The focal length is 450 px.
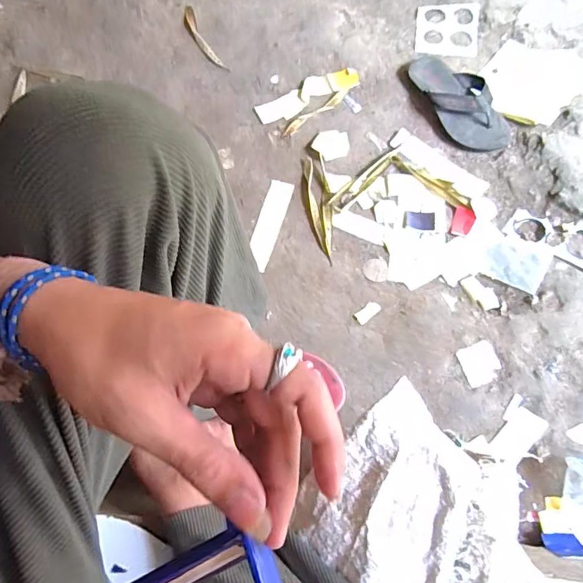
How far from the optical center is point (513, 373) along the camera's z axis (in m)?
0.685

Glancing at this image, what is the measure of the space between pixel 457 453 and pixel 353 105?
2.369ft

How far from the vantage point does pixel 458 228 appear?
825 millimetres

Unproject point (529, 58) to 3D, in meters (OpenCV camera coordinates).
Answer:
(0.502, -0.490, 0.925)

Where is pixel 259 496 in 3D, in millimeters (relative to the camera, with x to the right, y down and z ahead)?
(-13, 84, 182)

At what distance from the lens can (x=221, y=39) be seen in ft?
3.347

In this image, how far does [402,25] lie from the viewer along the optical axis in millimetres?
997

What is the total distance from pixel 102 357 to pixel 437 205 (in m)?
0.767

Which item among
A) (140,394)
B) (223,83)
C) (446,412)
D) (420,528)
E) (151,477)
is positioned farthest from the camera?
(223,83)

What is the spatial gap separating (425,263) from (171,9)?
31.58 inches

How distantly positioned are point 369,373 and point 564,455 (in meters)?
0.299

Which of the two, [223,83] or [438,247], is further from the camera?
[223,83]

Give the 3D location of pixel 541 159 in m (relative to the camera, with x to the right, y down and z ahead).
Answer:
(0.474, -0.250, 0.829)

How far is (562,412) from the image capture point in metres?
0.646

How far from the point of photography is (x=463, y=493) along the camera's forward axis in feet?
1.454

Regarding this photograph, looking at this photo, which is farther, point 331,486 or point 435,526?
point 435,526

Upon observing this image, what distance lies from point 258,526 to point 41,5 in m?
1.229

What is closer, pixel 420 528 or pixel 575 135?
pixel 420 528

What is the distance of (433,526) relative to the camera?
440mm

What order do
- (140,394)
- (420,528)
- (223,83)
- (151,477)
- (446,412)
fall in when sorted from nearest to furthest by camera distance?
(140,394)
(420,528)
(151,477)
(446,412)
(223,83)

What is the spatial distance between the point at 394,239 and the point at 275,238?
21.9cm

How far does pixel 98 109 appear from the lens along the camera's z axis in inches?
9.87

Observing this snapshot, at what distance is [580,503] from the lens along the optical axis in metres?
0.603
